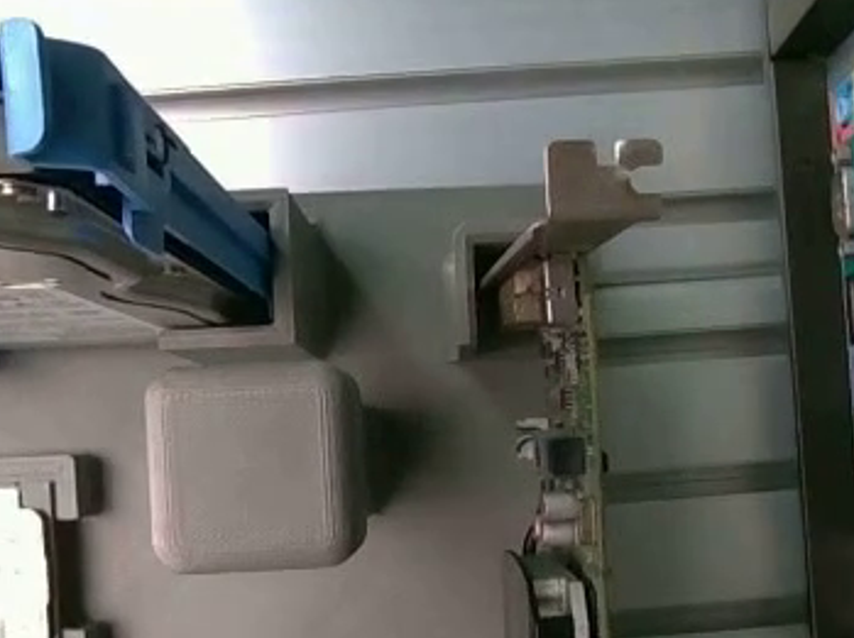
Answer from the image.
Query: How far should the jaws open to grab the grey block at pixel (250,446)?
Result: 0.029m
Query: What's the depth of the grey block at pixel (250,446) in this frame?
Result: 0.132m
